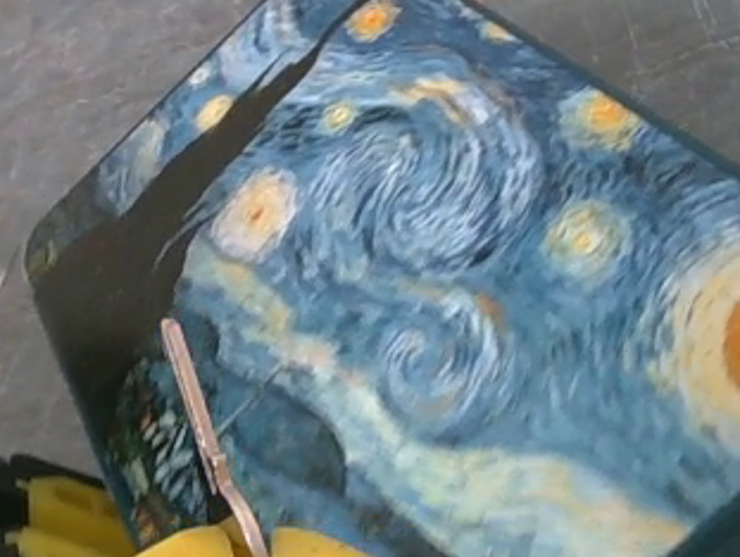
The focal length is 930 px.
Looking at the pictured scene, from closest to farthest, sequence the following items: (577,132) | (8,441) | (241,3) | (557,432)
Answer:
(557,432), (577,132), (8,441), (241,3)

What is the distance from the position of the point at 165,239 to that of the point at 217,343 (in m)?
0.039

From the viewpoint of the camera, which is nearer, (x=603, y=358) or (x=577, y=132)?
(x=603, y=358)

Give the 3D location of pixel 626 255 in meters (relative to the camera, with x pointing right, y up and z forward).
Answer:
(0.043, 0.004, 0.165)

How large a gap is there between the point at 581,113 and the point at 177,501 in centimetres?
11.2

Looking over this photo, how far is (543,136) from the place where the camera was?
18.4 centimetres

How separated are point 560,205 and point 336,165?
5.7 cm

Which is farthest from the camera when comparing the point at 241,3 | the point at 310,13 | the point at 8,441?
the point at 241,3

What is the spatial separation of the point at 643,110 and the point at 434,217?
44 millimetres

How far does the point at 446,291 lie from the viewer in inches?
7.15

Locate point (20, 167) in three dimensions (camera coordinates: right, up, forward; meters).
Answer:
(-0.172, 0.054, 0.439)

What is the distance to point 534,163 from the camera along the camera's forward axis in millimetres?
183

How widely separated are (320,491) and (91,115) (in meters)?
0.296

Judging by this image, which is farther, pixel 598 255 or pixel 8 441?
pixel 8 441

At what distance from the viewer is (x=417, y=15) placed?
21.7 centimetres

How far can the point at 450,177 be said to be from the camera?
0.193 meters

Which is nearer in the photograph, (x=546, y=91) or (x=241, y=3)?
(x=546, y=91)

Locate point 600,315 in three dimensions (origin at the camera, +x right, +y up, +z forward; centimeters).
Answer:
(3.8, -0.6, 16.3)

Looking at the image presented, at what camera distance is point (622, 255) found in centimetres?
16.5

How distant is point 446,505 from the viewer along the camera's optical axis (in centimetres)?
16.2

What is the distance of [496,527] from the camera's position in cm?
15.5

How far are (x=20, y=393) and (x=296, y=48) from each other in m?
0.210

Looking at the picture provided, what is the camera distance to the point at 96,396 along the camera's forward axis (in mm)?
218
